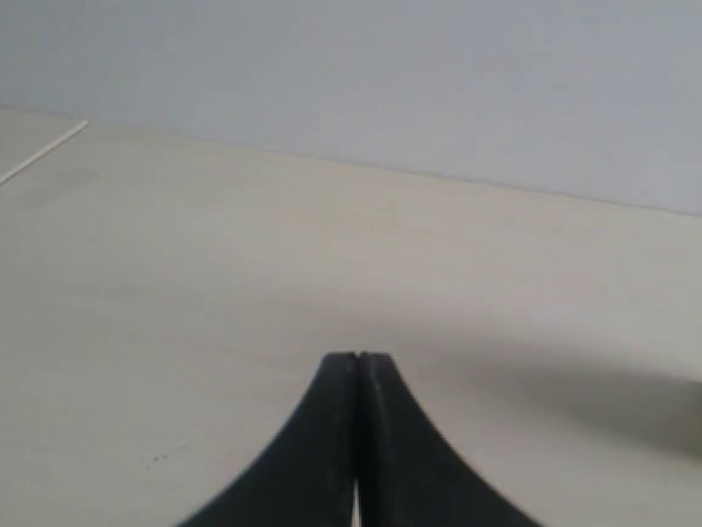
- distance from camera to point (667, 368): 439 mm
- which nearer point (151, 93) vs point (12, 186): point (12, 186)
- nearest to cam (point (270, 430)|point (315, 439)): point (315, 439)
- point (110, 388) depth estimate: 361 mm
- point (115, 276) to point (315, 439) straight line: 409 mm
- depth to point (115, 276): 455 mm
